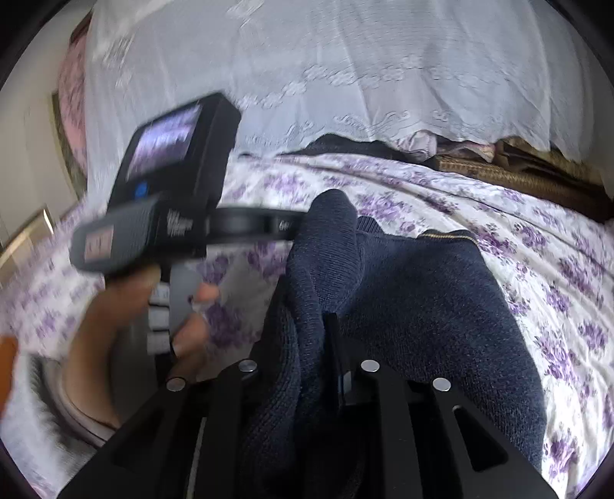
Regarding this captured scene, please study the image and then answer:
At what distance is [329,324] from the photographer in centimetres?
10.4

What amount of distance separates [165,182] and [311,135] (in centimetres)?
49.5

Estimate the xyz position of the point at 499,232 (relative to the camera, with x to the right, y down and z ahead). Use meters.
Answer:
(0.246, -0.038, 0.230)

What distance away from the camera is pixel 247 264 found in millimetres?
231

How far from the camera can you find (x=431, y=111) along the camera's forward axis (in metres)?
0.38

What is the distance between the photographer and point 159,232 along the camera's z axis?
0.235 ft

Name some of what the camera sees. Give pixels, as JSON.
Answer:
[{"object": "floral bedsheet", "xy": [537, 246]}, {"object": "navy knit garment", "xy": [422, 299]}]

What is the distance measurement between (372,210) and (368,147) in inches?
10.97

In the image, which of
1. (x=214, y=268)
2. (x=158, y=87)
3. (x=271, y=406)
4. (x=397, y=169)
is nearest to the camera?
(x=271, y=406)

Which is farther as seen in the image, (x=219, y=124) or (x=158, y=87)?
(x=158, y=87)

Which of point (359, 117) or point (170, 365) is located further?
point (359, 117)

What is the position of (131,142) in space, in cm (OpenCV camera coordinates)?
(-12.7, -8.5, 11.6)

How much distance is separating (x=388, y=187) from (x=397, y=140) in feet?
0.70

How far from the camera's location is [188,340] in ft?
0.38

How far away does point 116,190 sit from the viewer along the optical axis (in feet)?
0.33

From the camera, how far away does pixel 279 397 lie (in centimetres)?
7.0

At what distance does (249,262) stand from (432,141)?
0.48m

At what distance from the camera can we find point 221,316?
7.34 inches
